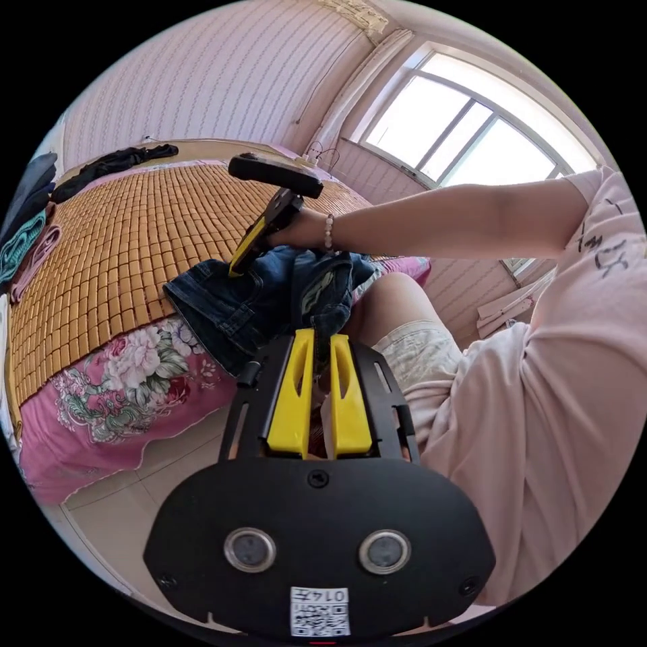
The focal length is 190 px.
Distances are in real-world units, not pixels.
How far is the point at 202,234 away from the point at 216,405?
15.40 inches

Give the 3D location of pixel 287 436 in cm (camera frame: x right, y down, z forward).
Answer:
(-1.4, 3.9, 6.3)

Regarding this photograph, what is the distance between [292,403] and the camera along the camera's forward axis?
0.247ft

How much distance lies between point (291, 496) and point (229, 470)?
0.069ft

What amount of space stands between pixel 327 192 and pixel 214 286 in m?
1.053

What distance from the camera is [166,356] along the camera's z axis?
0.222 m

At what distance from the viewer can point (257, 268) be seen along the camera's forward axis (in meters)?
0.285

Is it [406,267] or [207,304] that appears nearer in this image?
[207,304]

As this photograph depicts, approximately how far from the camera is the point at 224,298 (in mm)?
265

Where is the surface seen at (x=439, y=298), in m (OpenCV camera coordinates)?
(1.152, -0.329, 1.723)

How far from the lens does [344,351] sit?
10.5cm

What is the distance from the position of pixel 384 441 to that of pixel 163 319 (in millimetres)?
345

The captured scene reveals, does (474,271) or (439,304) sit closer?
(474,271)

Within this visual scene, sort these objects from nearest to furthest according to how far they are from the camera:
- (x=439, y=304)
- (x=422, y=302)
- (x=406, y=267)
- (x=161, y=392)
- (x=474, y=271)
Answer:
(x=161, y=392)
(x=422, y=302)
(x=406, y=267)
(x=474, y=271)
(x=439, y=304)

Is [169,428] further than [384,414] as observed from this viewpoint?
Yes

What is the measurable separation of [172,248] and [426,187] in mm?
2029

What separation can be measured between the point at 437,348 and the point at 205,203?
0.720 meters

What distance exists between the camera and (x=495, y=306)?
50.56 inches

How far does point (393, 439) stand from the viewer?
0.202 ft

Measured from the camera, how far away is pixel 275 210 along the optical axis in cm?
21.7

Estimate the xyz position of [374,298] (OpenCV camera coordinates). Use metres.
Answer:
(0.110, -0.073, 0.419)

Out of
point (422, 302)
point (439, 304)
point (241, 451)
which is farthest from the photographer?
point (439, 304)

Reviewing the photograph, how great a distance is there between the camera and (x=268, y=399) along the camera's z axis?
75 millimetres
